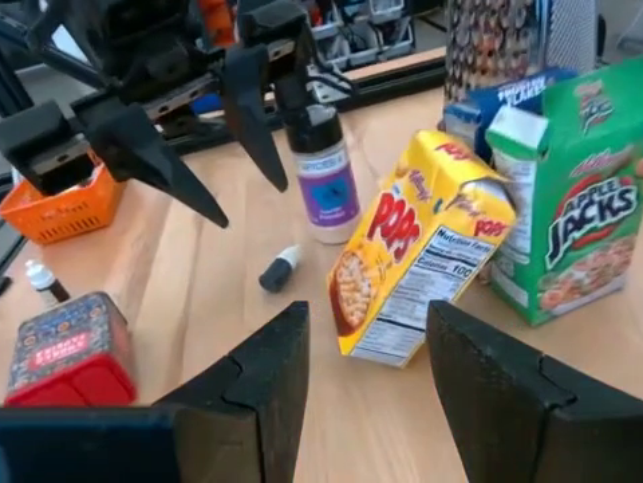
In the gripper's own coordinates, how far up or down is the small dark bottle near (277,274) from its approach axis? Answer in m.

The TCP, moving up or down in the gripper frame to center on the small dark bottle near (277,274), needs to go 0.089m down.

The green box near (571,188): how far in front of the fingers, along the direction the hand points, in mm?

The gripper's remaining advance to be level with the green box near (571,188) is 119mm.

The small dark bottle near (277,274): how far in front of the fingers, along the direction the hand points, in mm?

The gripper's remaining advance to be level with the small dark bottle near (277,274) is 220mm.

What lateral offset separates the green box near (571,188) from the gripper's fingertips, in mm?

Relative to the jaws, the side-to-side position of the green box near (571,188) is 114mm to the right.

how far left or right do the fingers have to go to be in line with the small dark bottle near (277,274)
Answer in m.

The off-center distance of the small dark bottle near (277,274) from the gripper centerline is 0.049m to the left.

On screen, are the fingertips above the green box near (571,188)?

No.

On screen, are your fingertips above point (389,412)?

Yes.

